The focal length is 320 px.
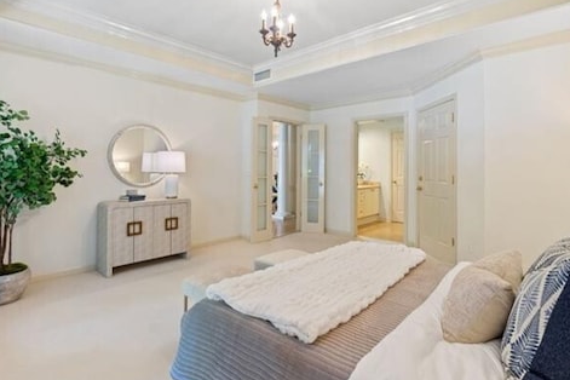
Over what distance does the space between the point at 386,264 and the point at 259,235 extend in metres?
3.41

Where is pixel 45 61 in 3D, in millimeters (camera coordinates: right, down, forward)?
(-2537, -1376, 3309)

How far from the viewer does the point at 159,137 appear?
13.8 feet

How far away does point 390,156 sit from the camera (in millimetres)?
7264

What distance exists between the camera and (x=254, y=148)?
17.1 feet

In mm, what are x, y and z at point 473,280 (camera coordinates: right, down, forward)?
(738, 346, 1260)

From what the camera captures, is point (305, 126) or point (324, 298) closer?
point (324, 298)

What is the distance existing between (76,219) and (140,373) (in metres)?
2.36

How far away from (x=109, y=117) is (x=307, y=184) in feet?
11.7

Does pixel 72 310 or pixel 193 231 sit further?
pixel 193 231

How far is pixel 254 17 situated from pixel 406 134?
2900mm

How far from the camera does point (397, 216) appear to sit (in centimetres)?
730

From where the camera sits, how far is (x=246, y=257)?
4.39m

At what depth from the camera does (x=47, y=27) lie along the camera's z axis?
2.80 m

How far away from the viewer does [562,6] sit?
88.8 inches

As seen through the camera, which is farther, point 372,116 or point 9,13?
point 372,116

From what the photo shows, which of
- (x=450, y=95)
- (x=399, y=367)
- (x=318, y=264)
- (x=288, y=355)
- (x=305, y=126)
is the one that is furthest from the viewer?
(x=305, y=126)

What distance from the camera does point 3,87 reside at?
10.2 ft

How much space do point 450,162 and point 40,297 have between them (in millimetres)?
4488

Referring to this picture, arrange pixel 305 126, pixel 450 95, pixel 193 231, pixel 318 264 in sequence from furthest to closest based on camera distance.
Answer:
1. pixel 305 126
2. pixel 193 231
3. pixel 450 95
4. pixel 318 264

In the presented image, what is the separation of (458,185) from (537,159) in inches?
33.0

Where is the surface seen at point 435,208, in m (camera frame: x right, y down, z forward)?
(1.99, 0.23, 4.21)

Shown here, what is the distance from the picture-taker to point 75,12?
2863 mm
